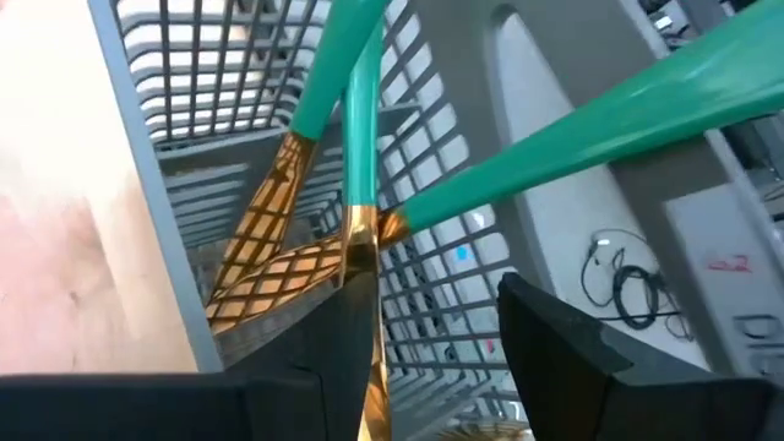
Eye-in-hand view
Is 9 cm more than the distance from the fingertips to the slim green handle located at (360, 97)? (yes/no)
yes
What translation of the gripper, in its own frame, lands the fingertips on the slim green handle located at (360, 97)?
left by 2.0 cm, up by 5.0 cm, forward by 2.3 cm
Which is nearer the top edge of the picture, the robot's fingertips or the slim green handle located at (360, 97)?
the slim green handle located at (360, 97)
